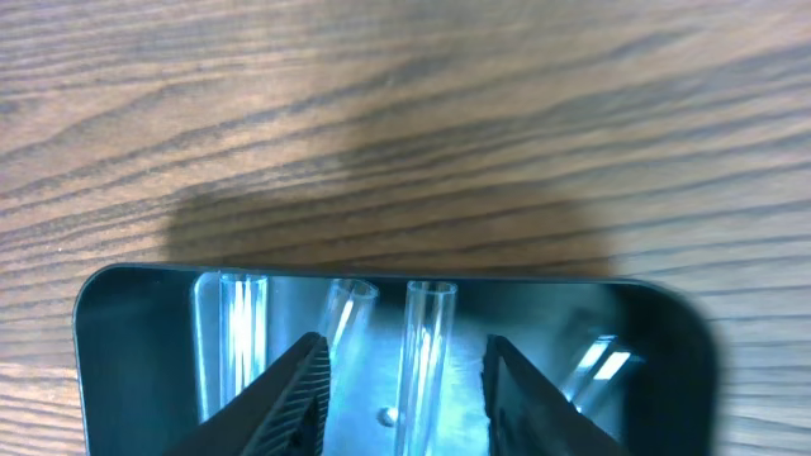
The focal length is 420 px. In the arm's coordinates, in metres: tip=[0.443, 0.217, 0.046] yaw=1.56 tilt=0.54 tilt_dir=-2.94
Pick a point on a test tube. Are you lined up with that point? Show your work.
Test tube: at (432, 295)
Going straight down, the gripper lands at: (437, 302)
Error right in the picture ≈ -0.002 m
Error up in the picture ≈ 0.003 m
Picture right, in the arm's axes = (cos(yaw), sin(yaw)) = (cos(1.56), sin(1.56)) = (0.011, 1.000)
Picture up, in the arm's axes = (-sin(yaw), cos(yaw)) = (-1.000, 0.011)
Move = error right · picture right + error up · picture up = -0.002 · (0.011, 1.000) + 0.003 · (-1.000, 0.011) = (-0.003, -0.002) m
Target = tip + move = (0.443, 0.217) + (-0.003, -0.002) = (0.440, 0.215) m
Distance to move = √((-0.003)² + (-0.002)²) = 0.004 m
Lined up (within 0.02 m)? 0.004 < 0.02, so yes
